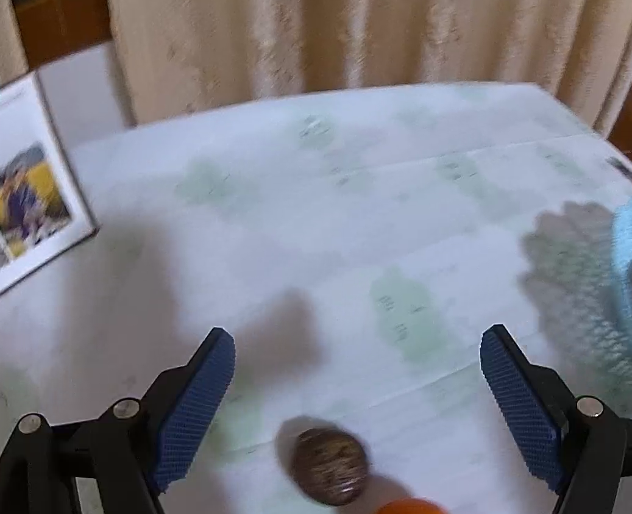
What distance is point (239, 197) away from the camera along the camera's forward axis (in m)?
0.294

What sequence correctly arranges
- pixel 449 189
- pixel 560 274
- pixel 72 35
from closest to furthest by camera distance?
1. pixel 560 274
2. pixel 449 189
3. pixel 72 35

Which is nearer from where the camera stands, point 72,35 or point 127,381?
point 127,381

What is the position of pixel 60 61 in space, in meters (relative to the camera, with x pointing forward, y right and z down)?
(0.454, -0.440, -0.308)

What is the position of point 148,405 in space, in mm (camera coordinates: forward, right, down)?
(76, -40, 35)

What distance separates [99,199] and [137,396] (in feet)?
0.617

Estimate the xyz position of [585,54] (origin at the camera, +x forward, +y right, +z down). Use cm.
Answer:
(61.7, 62.7, -47.4)

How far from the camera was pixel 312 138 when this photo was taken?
343 millimetres

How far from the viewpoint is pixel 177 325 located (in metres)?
0.224

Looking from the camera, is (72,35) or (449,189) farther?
(72,35)

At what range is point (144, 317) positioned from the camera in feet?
0.743

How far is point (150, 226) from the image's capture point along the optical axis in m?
0.276

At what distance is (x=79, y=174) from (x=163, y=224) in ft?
0.397

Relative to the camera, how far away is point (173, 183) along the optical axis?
307mm

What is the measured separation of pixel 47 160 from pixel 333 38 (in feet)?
1.455

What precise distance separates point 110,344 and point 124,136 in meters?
0.204

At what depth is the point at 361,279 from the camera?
0.805 feet

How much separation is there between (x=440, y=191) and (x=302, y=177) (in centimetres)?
11.7

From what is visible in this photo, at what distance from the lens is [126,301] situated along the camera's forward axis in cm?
23.4

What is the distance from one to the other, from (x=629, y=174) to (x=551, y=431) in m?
0.447

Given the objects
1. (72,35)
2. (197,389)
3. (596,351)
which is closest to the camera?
(197,389)

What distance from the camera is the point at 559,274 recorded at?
242 millimetres

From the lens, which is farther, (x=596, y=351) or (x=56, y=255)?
(x=56, y=255)
